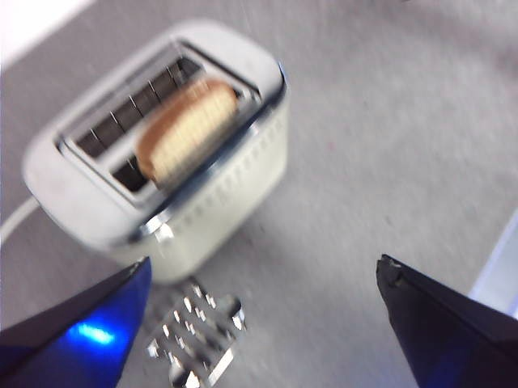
Lateral offset, tool tip to the toaster at pixel (97, 208)?
[A] 14.2 cm to the left [B] 14.2 cm to the right
[A] 14.2 cm to the left
Lateral offset, tool tip to the bread at pixel (188, 129)?
[A] 6.3 cm to the left [B] 6.3 cm to the right
[A] 6.3 cm to the left
How far does the arm still need to advance before the fingertips are even with the bread at pixel (188, 129)?
[A] 59.4 cm [B] 40.4 cm [C] 18.7 cm [D] 27.5 cm
[C] 18.7 cm
